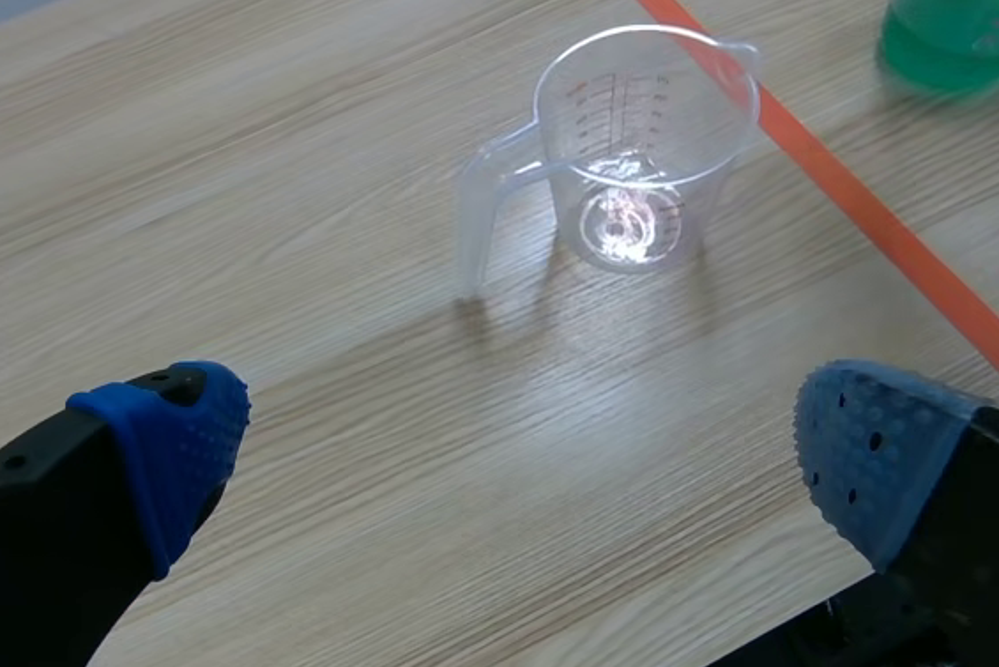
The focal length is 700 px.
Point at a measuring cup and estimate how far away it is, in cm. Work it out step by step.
Location: (648, 110)
Edges: (590, 37), (624, 271)
Span in the image = sqrt((624 - 590)^2 + (271 - 37)^2) = 236 px
Actual span ≈ 11.0 cm
Depth = focal length * actual span / span in the image = 700 * 11.0 / 236 = 32.6 cm
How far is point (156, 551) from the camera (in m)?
0.090
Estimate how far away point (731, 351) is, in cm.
32.9
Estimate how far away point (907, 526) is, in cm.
8.6
